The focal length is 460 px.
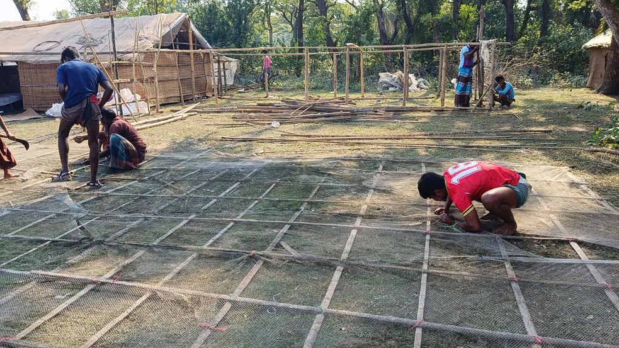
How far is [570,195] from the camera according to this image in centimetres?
398

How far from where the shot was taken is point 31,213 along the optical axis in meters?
3.97

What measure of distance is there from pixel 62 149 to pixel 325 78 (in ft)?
52.5

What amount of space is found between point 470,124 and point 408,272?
6.13 m

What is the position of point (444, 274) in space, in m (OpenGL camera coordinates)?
(0.77, -0.57, -2.63)

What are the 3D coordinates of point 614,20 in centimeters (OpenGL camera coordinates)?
(484, 244, -726)

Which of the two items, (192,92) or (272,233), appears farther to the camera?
(192,92)

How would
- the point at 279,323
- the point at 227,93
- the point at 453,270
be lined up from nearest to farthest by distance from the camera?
1. the point at 279,323
2. the point at 453,270
3. the point at 227,93

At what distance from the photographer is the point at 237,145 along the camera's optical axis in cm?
700

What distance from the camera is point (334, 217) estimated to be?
3.61 m

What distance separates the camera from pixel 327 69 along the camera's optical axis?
21.3 meters

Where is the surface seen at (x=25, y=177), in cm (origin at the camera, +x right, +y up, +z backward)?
(-327, -4, -531)

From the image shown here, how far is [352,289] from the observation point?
98.9 inches

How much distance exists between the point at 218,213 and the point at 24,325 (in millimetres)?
1747

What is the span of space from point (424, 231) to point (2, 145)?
4.82 metres

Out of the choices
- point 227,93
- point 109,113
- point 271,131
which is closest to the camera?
point 109,113

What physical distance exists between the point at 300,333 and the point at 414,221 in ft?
5.15

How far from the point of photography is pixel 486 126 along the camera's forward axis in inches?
312

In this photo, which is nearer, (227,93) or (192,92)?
(192,92)

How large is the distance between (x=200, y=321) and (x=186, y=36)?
14.5 metres

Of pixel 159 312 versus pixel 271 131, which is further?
pixel 271 131

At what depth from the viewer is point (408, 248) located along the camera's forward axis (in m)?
2.99

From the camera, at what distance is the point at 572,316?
2.20 m
